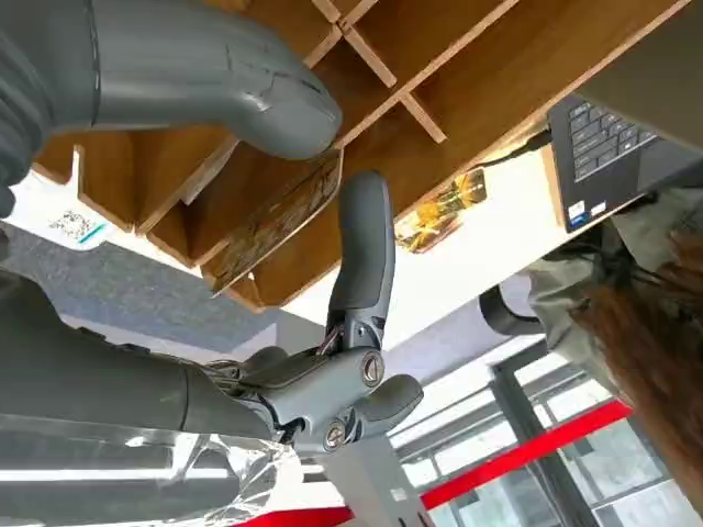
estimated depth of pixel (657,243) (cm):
69.7
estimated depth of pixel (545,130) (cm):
38.7
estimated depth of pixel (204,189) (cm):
19.5
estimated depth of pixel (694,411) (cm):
56.8
